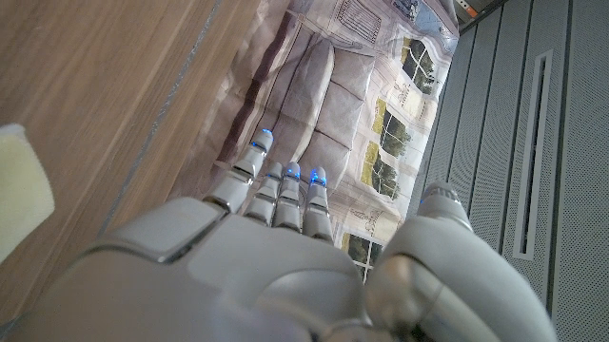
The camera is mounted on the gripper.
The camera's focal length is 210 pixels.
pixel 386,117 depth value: 86.1 centimeters
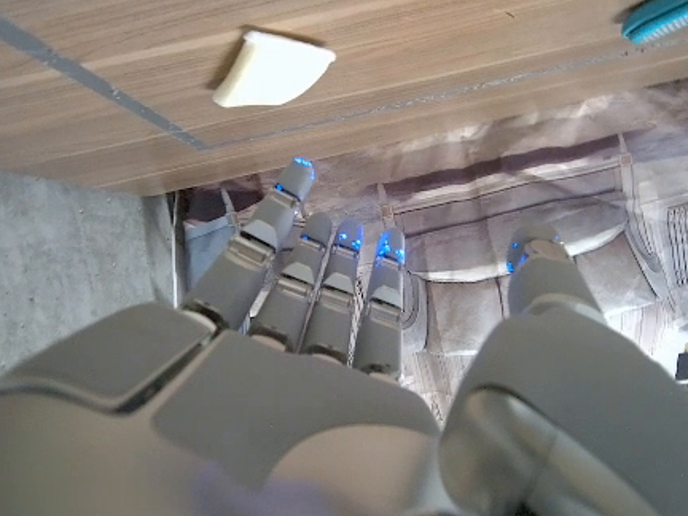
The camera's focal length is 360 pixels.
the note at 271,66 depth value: 30.9 centimeters
